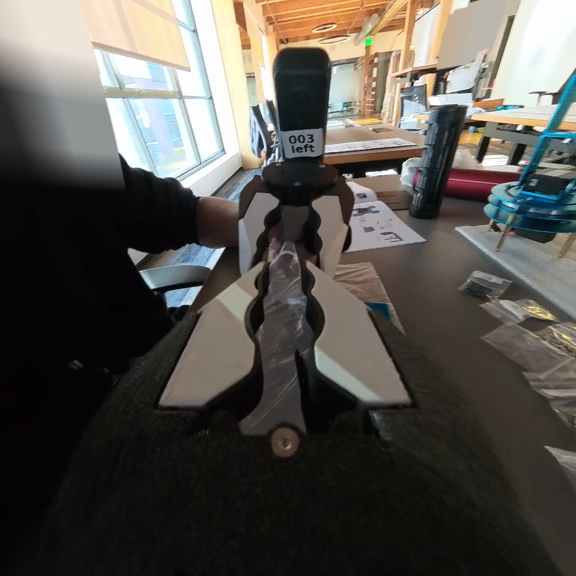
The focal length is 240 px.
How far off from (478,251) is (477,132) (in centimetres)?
570.7

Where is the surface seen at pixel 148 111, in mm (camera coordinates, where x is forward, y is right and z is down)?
(2671, -1540, -1954)

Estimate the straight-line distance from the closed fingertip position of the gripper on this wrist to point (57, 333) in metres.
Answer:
0.262

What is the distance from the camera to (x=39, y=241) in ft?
0.783

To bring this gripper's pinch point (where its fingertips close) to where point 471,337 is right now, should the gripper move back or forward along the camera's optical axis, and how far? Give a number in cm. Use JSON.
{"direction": "forward", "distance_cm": 9.7}

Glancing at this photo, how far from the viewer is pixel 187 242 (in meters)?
0.434

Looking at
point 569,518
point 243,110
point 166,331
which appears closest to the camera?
point 569,518

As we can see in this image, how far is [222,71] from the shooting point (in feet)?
12.797

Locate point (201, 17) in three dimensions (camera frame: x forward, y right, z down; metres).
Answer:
(3.496, -1.252, -3.917)

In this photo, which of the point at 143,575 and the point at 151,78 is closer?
the point at 143,575

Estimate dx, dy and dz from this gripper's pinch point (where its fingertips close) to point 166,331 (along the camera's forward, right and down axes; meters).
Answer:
(0.245, -0.199, 0.086)

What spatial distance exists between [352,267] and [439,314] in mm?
136

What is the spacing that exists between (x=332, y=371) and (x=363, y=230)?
1.448 feet

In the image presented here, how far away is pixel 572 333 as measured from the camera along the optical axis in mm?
237

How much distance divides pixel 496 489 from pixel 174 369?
0.080m

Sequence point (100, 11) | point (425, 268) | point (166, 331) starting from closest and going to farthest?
1. point (425, 268)
2. point (166, 331)
3. point (100, 11)

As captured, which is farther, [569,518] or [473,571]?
[569,518]

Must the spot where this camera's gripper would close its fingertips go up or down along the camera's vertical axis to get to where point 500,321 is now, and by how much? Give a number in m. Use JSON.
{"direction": "down", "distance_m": 0.051}

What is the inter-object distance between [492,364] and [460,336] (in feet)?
0.118

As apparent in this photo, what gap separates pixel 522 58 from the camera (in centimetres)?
462.6

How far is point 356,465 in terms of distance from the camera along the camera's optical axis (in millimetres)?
48

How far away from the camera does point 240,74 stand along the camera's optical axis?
13.412 feet

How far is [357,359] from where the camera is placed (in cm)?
7.5

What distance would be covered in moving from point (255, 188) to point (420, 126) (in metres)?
3.934

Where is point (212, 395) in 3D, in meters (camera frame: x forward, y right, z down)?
(0.065, -0.020, 0.029)

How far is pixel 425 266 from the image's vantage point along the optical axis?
35.5cm
